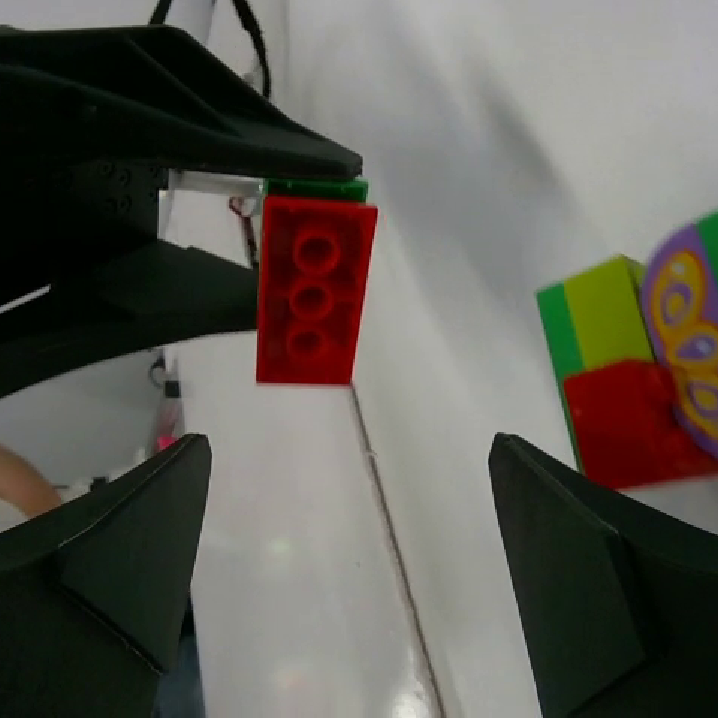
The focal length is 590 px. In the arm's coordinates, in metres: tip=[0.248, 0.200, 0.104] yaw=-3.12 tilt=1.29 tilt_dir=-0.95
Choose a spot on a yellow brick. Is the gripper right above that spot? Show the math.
Yellow brick: at (603, 292)
Spot straight below the gripper: (652, 436)
Error right in the picture ≈ 0.021 m (measured in the arm's xy plane; from this camera angle, the point appears left of the landing spot)
Error up in the picture ≈ 0.043 m
Picture right, in the arm's axes = (cos(yaw), sin(yaw)) = (cos(-3.12), sin(-3.12)) = (-1.000, -0.022)
Picture up, in the arm's axes = (-sin(yaw), cos(yaw)) = (0.022, -1.000)
Move = error right × picture right + error up × picture up = 0.021 × (-1.000, -0.022) + 0.043 × (0.022, -1.000) = (-0.020, -0.043) m
Goal = tip + move = (0.248, 0.200) + (-0.020, -0.043) = (0.228, 0.157) m
Distance to move = √((-0.020)² + (-0.043)²) = 0.047 m
Lined up (within 0.02 m)? 0.047 ≥ 0.02, so no
